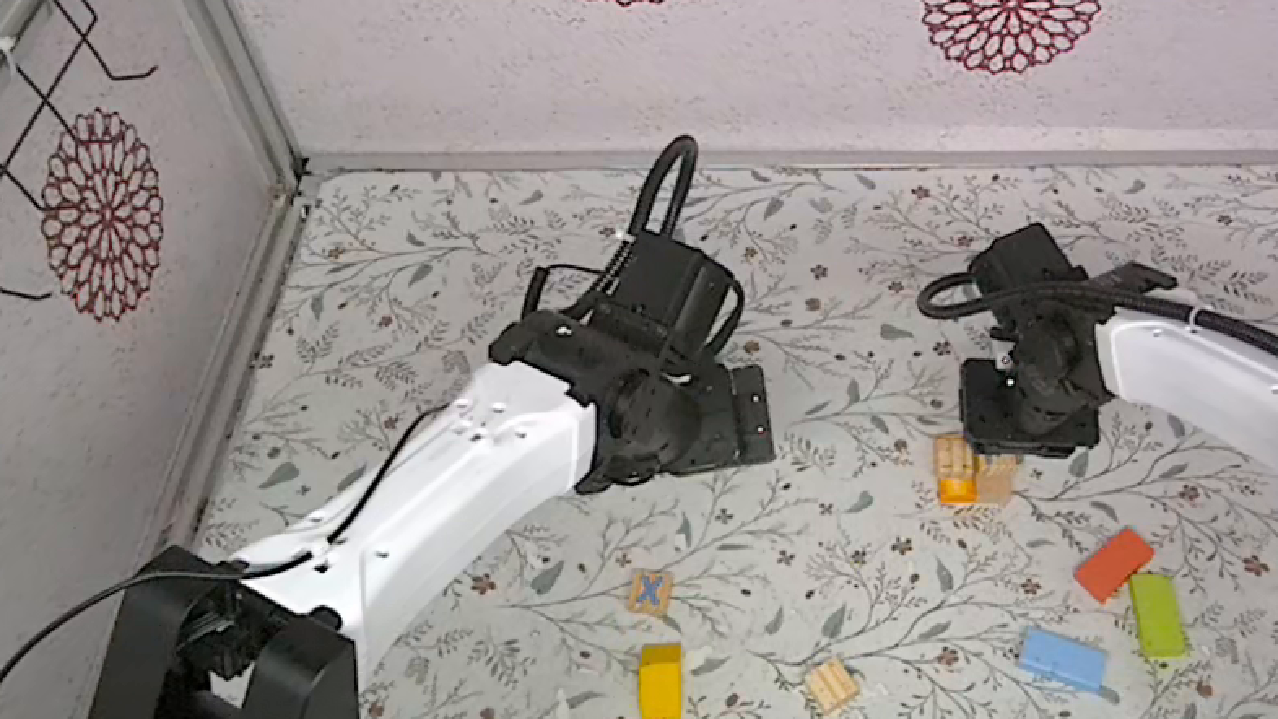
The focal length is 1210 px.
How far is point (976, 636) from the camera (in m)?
0.92
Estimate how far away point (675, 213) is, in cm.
81.5
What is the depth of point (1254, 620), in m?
0.93
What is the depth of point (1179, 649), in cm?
90.7
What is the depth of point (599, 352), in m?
0.63
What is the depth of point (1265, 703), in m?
0.89
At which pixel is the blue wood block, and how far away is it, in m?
(1046, 654), 0.902 m
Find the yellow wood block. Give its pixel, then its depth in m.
(660, 671), 0.884 m
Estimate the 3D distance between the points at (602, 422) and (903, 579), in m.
0.41
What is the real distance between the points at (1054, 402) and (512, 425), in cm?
40.2
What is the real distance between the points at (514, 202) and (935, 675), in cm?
61.8
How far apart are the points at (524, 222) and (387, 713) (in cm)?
48.4
